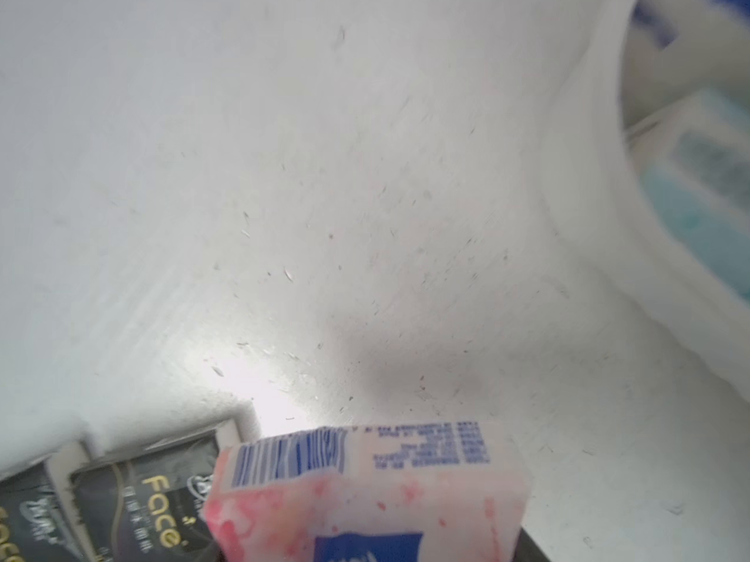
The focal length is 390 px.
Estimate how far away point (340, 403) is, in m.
0.157
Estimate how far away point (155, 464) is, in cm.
14.4
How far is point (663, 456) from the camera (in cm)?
15.1
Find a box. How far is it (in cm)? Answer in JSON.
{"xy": [7, 551], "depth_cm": 15.1}
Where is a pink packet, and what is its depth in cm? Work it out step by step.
Position in the image: (364, 524)
Edge pixels: (214, 536), (517, 536)
Size in pixels = 517 - 214 = 303 px
Real size ~ 5.3 cm
Distance from the camera = focal length * real size / size in pixels = 390 * 5.3 / 303 = 6.8 cm
